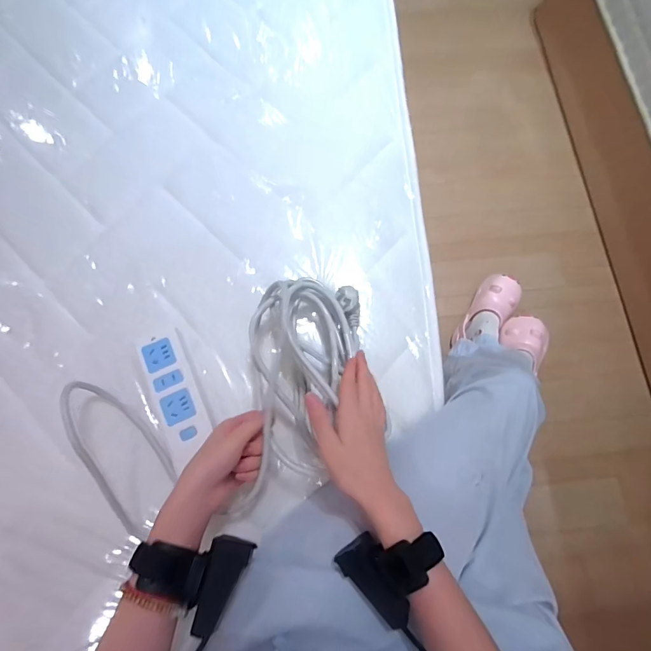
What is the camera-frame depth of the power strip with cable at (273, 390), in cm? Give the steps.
Opposite edges: (66, 435), (360, 300)
Physical span across the view ≈ 37.3 cm
Span in the image = √((360 - 66)² + (435 - 300)²) = 324 px
Focal length ≈ 390 px
Depth = focal length × physical span / span in the image = 390 × 37.3 / 324 = 44.9 cm
